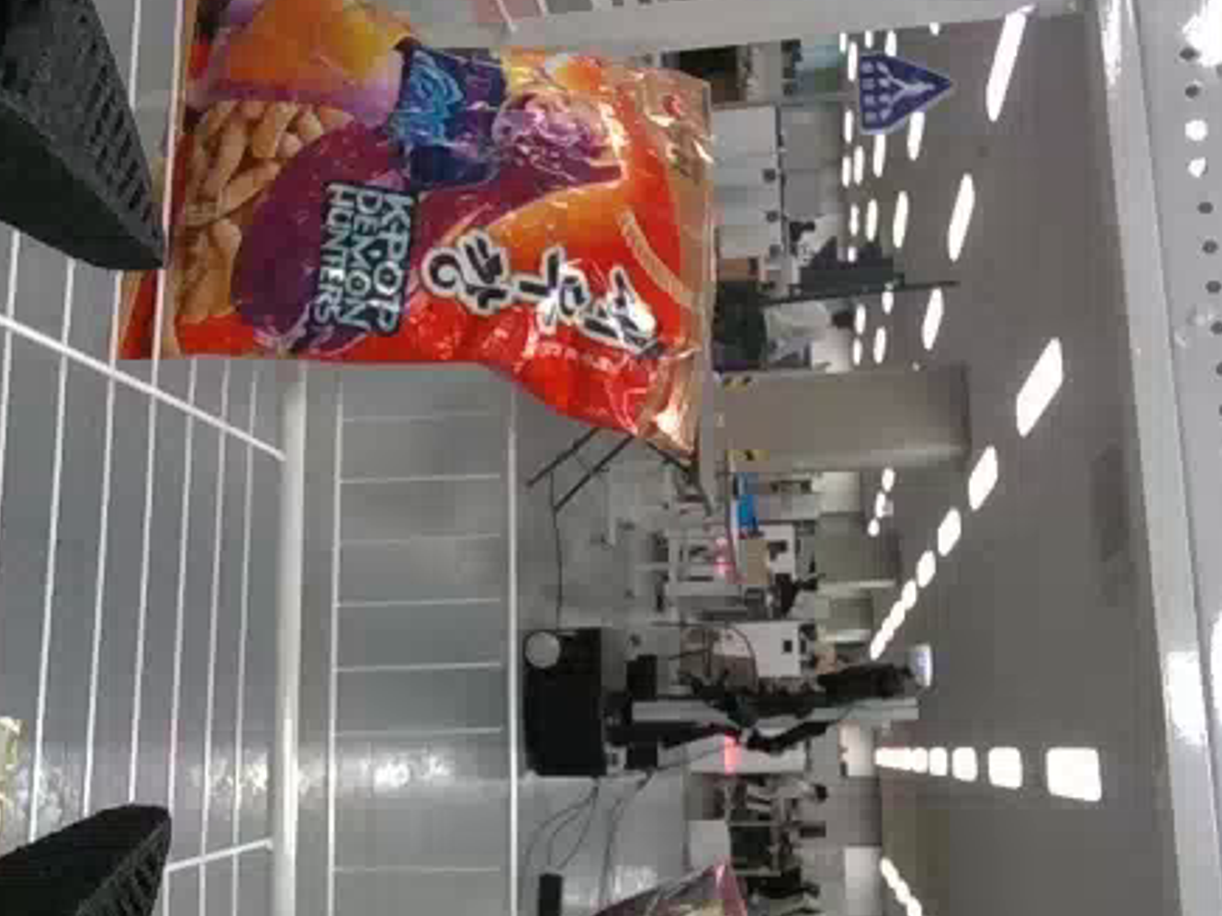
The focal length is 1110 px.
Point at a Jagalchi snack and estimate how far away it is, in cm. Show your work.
Pixel: (386, 195)
Opposite edges: (179, 133), (713, 225)
Apparent size = √((713 - 179)² + (225 - 133)²) = 542 px
Real size ≈ 20.4 cm
Distance = focal length × real size / apparent size = 1110 × 20.4 / 542 = 41.8 cm
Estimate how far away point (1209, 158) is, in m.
0.425
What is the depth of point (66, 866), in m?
0.133
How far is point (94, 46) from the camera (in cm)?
13.9
